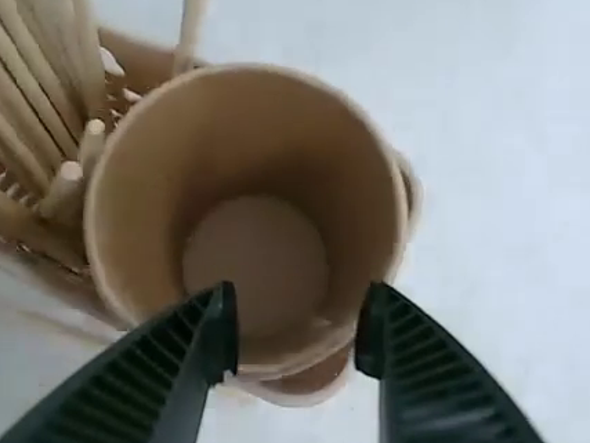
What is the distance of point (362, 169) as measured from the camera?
0.172m

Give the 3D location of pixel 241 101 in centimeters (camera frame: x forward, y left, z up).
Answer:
(16.5, 1.4, 3.2)

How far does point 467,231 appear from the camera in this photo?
0.328m

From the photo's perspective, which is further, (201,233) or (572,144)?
(572,144)

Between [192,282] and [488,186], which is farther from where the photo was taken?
[488,186]

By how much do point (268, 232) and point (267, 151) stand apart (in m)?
0.039

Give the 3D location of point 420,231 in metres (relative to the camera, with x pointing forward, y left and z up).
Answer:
(0.325, -0.065, -0.005)

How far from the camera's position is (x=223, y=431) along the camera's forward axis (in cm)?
30.3

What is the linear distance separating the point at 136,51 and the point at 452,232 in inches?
7.90

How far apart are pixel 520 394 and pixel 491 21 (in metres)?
0.201

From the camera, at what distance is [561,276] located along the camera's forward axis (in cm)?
33.0

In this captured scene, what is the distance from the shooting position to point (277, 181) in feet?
0.689

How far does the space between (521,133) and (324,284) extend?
0.594ft

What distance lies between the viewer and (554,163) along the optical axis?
0.340 m

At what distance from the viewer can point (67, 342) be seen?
0.299m

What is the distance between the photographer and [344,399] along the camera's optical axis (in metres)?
0.311

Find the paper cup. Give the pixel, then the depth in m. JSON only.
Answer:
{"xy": [245, 156], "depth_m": 0.194}
